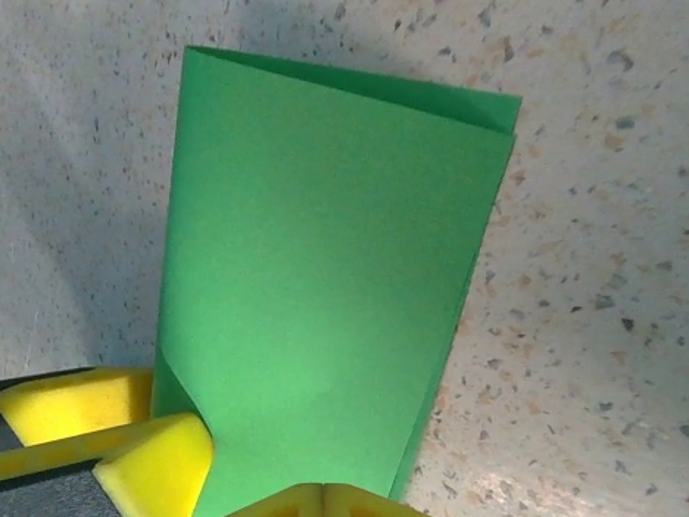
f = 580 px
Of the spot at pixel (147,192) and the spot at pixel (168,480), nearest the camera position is the spot at pixel (168,480).
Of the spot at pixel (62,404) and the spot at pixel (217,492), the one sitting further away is the spot at pixel (62,404).
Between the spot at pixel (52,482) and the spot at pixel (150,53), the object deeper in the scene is the spot at pixel (150,53).
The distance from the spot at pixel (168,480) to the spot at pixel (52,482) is 3 centimeters.
